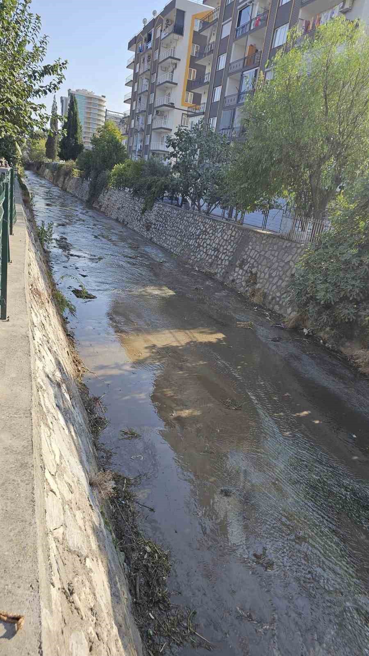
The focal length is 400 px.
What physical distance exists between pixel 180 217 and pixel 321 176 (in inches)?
427

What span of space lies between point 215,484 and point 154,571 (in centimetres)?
160

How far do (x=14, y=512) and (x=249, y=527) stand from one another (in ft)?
11.2

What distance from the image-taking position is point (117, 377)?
790 cm

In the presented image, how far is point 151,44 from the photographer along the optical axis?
54.6 metres

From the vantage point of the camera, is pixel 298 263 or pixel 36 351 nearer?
pixel 36 351

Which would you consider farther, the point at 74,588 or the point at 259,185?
the point at 259,185

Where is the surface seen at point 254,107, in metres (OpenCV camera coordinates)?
(2.74, -8.59, 15.73)

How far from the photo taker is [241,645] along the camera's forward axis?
349 centimetres

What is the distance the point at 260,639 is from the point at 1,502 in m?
2.84

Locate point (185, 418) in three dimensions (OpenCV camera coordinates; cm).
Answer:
(2, 154, 684)

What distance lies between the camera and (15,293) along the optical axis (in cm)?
533

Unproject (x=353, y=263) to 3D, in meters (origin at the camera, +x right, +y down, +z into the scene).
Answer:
(4.57, -1.73, 10.91)

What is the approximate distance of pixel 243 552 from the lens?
441cm

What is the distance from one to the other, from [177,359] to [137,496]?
14.8 feet

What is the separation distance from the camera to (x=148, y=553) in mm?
4191

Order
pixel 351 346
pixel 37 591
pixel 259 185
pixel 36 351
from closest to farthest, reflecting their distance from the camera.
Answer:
pixel 37 591, pixel 36 351, pixel 351 346, pixel 259 185

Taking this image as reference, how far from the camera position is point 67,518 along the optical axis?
2.78m

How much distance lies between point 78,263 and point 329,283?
10297 mm

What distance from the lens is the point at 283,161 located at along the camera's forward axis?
15.0 m

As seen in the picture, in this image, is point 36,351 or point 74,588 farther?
point 36,351

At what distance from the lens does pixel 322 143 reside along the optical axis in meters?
14.3

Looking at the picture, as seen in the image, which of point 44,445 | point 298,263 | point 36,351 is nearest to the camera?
point 44,445
